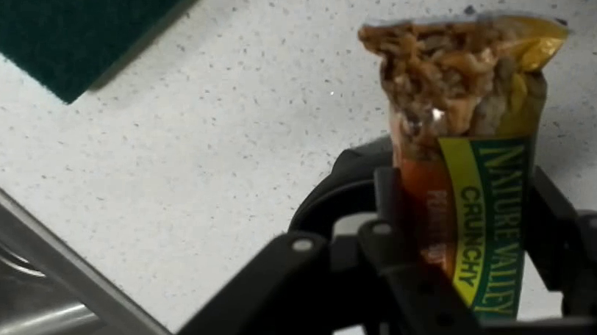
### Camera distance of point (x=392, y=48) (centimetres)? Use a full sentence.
Measured from the camera, point (x=392, y=48) is 13.5 cm away.

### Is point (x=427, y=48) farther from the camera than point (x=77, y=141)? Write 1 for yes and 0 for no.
0

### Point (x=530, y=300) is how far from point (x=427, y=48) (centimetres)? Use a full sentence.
The direct distance between point (x=427, y=48) and point (x=530, y=300) works out to 30.7 cm.

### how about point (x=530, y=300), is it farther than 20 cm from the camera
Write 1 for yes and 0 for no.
1

